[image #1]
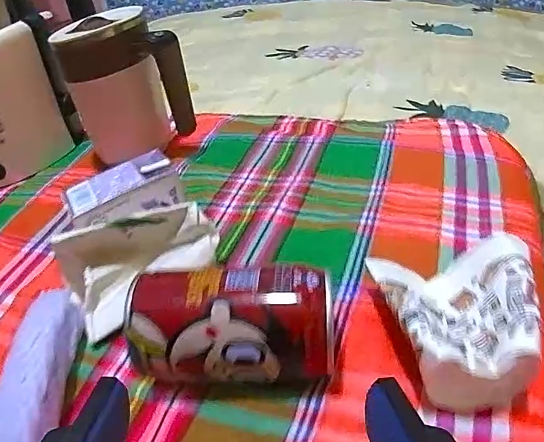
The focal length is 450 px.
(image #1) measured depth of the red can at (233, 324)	171 mm
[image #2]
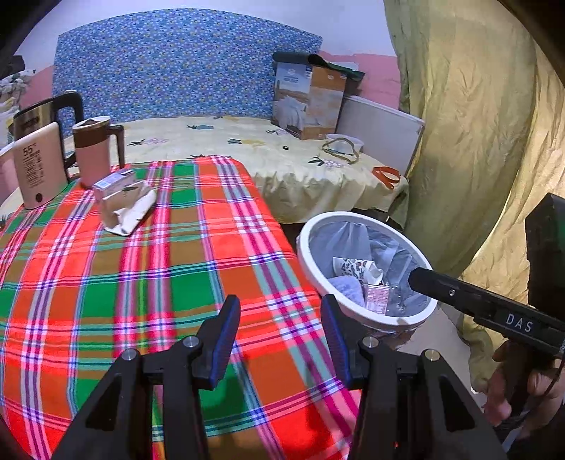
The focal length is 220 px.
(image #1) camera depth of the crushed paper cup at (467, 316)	184 mm
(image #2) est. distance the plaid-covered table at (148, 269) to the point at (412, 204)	1169 mm
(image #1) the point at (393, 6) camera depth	1175 mm
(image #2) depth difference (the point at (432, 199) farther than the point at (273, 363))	682 mm
